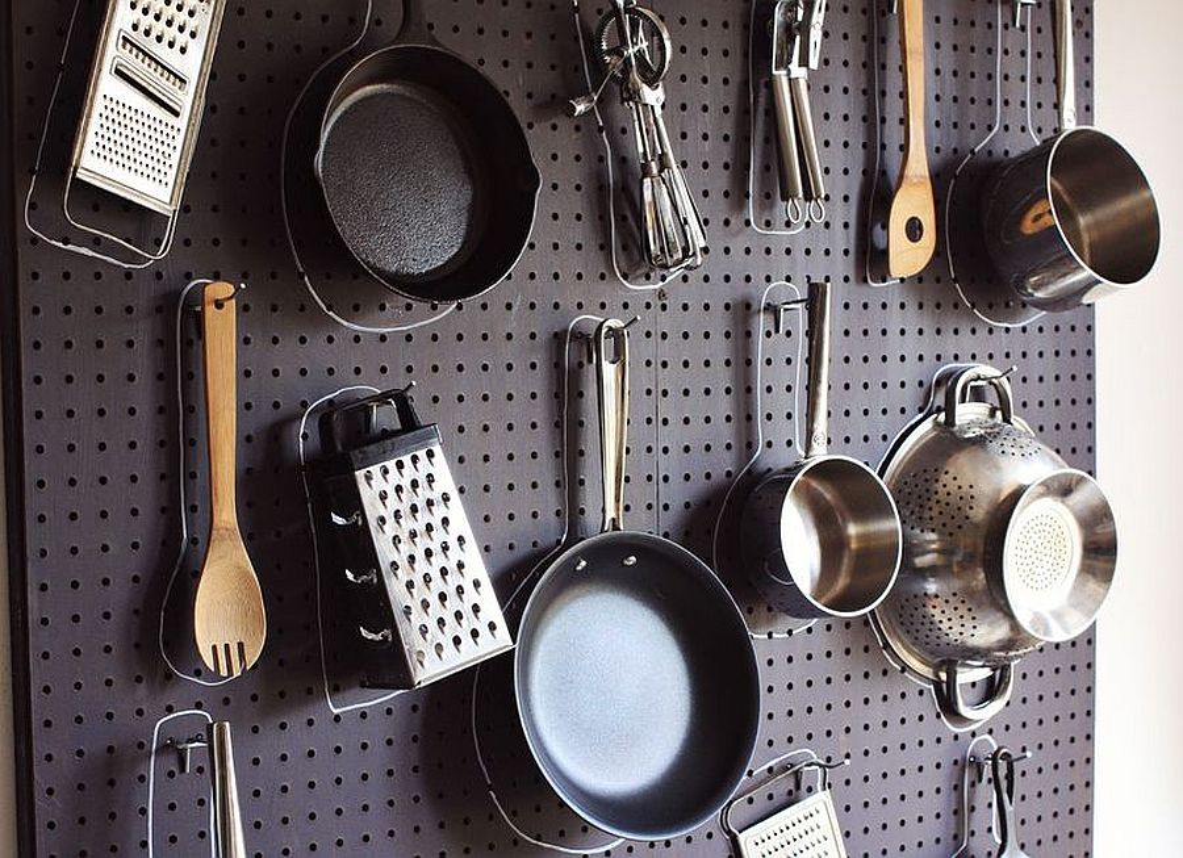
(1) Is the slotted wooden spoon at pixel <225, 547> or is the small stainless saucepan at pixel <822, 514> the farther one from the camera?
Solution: The small stainless saucepan.
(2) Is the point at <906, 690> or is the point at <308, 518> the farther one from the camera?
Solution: The point at <906, 690>.
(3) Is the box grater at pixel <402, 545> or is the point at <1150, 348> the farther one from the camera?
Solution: The point at <1150, 348>.
